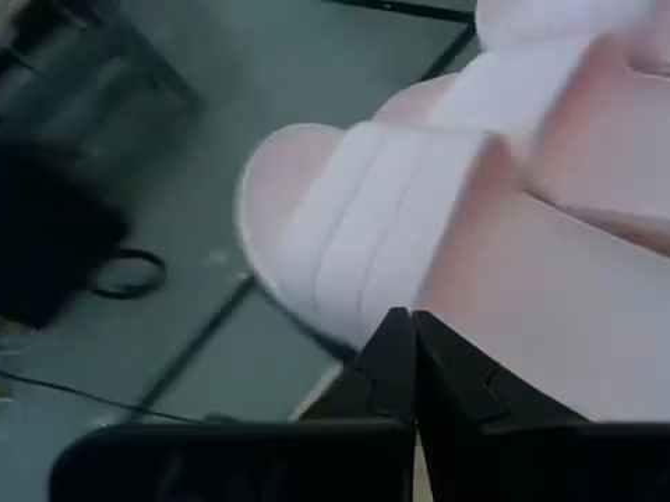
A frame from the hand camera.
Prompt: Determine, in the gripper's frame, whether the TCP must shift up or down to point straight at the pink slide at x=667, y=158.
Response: up

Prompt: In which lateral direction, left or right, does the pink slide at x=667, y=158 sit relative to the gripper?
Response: right

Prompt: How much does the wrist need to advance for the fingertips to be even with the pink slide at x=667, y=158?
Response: 10.4 centimetres

